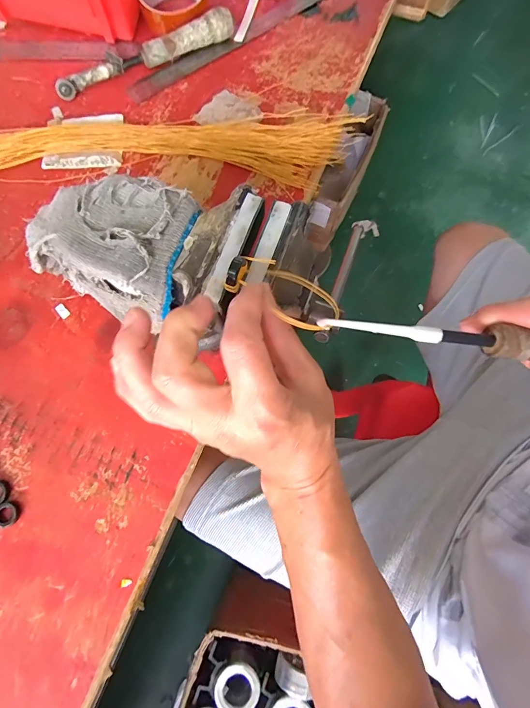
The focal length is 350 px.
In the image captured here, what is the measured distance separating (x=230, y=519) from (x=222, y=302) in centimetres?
28.1

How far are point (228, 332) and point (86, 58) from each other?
497 mm

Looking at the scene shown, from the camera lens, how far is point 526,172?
1.33m

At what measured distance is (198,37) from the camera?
424mm

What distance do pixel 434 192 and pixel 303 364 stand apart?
1.40 metres

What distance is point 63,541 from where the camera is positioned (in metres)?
0.30

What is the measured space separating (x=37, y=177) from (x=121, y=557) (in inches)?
16.07

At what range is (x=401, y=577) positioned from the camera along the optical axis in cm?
34.9

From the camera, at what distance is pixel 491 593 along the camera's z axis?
28.6 cm

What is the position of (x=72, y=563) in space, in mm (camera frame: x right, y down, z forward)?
(-164, 179, 299)

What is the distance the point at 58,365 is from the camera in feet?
1.12

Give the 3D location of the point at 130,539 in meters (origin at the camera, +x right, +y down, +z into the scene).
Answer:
(-0.116, 0.160, 0.302)

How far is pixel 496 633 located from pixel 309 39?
65.2 cm

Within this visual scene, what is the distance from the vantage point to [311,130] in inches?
14.83

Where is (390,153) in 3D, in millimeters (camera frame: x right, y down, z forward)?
(474, -759, 1327)

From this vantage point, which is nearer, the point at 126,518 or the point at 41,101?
the point at 126,518

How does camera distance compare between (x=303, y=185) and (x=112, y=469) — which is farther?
(x=303, y=185)

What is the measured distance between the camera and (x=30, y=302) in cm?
35.7

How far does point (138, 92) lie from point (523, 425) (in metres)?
0.59

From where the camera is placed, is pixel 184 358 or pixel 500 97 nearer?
pixel 184 358

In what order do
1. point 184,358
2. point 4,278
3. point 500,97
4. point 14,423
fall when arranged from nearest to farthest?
point 184,358 < point 14,423 < point 4,278 < point 500,97

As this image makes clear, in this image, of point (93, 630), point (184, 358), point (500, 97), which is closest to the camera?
point (184, 358)

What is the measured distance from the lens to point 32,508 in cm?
30.9
